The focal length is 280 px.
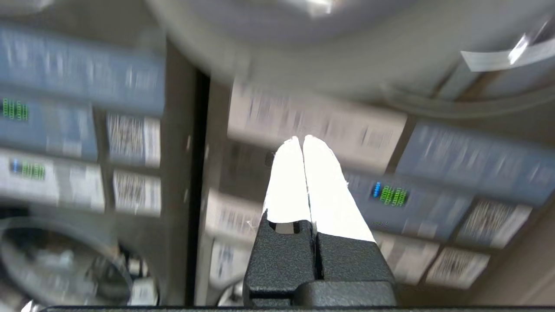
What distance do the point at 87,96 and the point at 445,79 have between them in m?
0.591

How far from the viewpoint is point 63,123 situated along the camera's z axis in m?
0.521

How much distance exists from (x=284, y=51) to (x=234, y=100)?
8.14 inches

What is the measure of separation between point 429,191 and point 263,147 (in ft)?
1.011

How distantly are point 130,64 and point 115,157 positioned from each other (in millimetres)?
197

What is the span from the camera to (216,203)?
0.585m

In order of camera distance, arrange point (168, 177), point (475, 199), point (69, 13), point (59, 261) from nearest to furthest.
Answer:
point (69, 13), point (475, 199), point (168, 177), point (59, 261)

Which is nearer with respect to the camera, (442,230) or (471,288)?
(442,230)

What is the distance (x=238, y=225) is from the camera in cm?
59.9

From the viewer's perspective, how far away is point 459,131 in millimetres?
449

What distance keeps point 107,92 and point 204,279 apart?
1.592 feet

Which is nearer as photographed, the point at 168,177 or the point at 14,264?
the point at 168,177

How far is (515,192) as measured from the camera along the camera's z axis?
1.636 feet

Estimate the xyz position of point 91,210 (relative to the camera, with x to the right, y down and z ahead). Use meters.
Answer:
(-0.418, 0.120, 0.623)

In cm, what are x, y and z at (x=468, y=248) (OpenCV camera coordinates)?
(38.6, 18.7, 57.0)

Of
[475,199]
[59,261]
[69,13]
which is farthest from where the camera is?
[59,261]

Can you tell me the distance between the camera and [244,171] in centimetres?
53.4

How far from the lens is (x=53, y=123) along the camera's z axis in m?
0.521

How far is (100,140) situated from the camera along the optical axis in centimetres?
54.1

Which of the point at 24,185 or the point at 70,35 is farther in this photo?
the point at 24,185

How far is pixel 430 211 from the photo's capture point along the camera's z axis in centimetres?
52.6

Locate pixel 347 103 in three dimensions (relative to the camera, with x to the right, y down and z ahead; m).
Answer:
(0.107, -0.084, 0.446)

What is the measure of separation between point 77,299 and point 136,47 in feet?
2.474
